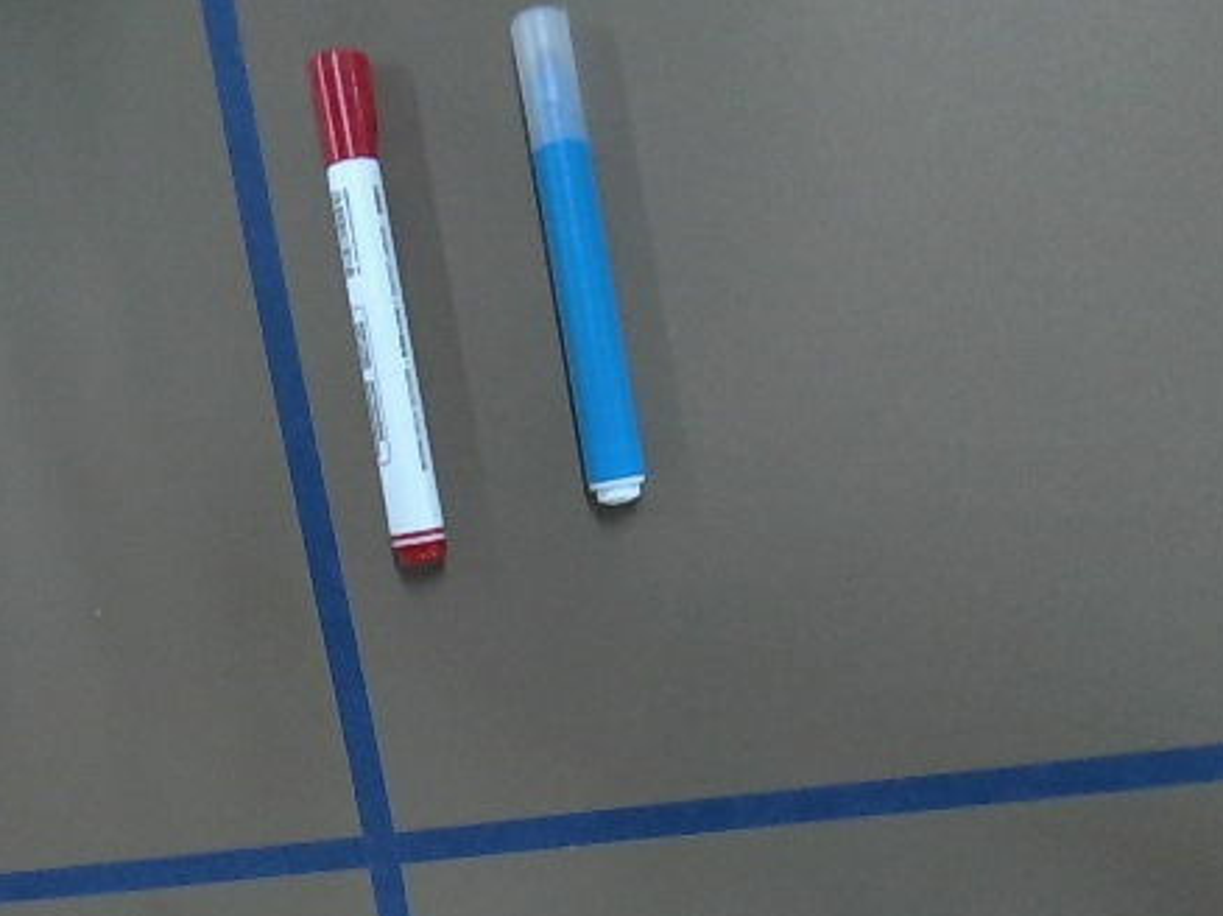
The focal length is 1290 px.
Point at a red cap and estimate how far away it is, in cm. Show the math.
Pixel: (342, 76)
Endpoints: (337, 48), (352, 156)
Apparent span = sqrt((352 - 337)^2 + (156 - 48)^2) = 109 px
Physical span ≈ 3.1 cm
Distance from the camera = focal length * physical span / apparent span = 1290 * 3.1 / 109 = 36.7 cm
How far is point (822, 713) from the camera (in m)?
0.355
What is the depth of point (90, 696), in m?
0.408
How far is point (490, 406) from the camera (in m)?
0.370
